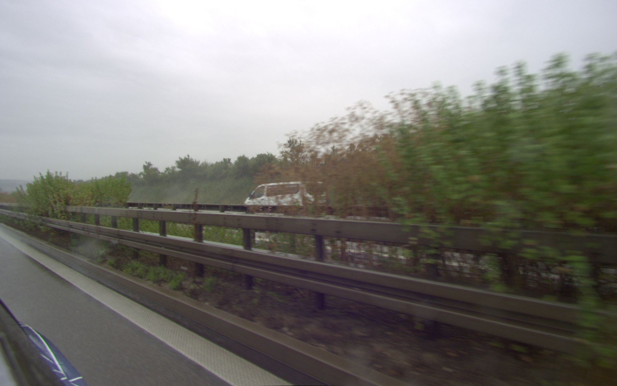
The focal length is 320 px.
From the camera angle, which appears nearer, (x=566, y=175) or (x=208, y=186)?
(x=566, y=175)

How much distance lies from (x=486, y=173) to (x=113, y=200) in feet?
45.3

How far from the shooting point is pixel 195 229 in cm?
808

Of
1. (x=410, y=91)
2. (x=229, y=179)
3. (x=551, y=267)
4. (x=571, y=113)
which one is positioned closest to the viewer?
(x=571, y=113)

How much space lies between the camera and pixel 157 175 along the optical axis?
64946mm

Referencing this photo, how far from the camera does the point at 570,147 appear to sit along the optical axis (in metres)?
1.85

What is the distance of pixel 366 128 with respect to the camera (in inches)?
173

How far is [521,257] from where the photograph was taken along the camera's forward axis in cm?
222

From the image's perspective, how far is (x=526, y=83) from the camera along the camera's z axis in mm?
2120

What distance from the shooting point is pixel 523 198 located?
6.56ft

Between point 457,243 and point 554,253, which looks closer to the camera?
point 554,253

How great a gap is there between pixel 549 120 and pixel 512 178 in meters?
0.42

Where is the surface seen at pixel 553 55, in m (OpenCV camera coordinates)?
(1.62, -0.86, 2.08)

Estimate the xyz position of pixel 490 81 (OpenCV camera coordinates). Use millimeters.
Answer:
(1441, -824, 2469)

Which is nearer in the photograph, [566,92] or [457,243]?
[566,92]

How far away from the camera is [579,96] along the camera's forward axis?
196cm

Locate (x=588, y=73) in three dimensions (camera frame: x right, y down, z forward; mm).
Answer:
(1693, -681, 1906)

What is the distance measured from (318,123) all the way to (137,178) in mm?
79542

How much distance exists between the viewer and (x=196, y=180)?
179 ft

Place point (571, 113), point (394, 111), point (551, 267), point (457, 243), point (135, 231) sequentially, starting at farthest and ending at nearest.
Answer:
point (135, 231) → point (394, 111) → point (457, 243) → point (551, 267) → point (571, 113)

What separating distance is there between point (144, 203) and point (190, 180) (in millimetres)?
45098

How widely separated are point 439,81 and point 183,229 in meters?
7.49

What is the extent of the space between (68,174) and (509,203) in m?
14.4
